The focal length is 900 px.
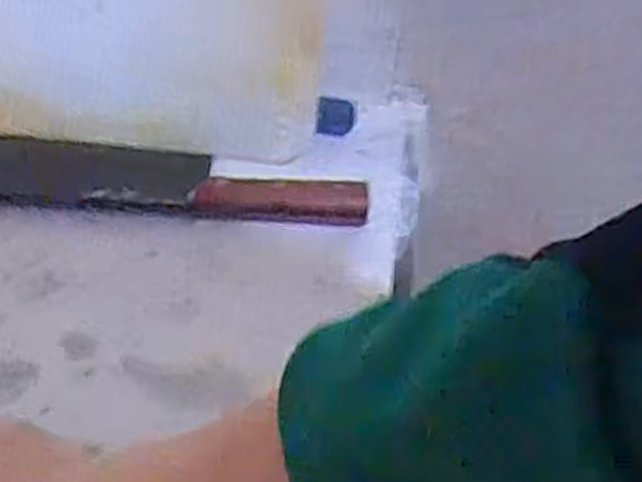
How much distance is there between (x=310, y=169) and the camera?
0.678 m

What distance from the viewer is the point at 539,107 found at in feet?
2.565

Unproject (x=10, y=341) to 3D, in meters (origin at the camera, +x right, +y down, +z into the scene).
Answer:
(-0.184, 0.059, 0.509)

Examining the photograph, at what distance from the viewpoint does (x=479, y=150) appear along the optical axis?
804 mm

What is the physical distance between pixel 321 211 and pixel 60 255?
0.180 metres

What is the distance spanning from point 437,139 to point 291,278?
0.253 meters

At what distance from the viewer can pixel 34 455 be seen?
401 millimetres

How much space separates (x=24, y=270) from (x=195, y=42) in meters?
0.210

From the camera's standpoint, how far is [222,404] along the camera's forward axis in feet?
1.656

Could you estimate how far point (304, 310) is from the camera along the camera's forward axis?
21.97 inches

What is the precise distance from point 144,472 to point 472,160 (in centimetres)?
50.2

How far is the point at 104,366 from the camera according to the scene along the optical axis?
50.6 centimetres

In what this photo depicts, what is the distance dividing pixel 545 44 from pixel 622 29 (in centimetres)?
5.8

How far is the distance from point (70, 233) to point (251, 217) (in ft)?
0.403

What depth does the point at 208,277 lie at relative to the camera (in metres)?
0.570

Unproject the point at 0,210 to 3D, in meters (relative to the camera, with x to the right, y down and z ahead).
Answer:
(-0.219, -0.022, 0.591)

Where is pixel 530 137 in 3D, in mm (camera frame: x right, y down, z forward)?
(173, -86, 809)

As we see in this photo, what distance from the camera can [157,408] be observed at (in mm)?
495
